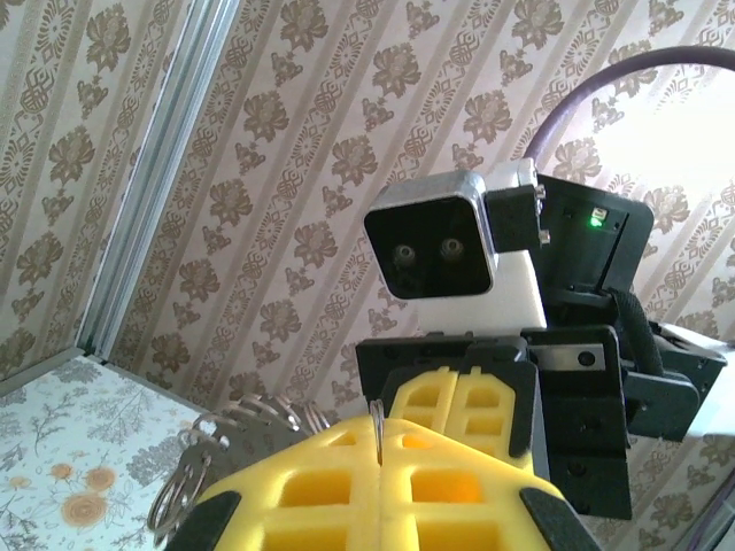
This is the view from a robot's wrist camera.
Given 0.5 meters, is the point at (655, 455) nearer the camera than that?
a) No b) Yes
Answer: a
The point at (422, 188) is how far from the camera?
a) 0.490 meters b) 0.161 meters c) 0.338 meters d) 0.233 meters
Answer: b
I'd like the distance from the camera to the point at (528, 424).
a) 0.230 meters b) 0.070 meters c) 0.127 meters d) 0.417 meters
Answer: c
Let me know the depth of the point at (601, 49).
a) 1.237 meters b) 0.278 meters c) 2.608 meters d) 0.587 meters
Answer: d
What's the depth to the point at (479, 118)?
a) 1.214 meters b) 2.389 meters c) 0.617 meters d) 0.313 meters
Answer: c
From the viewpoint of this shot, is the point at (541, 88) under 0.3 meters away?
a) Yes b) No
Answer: b
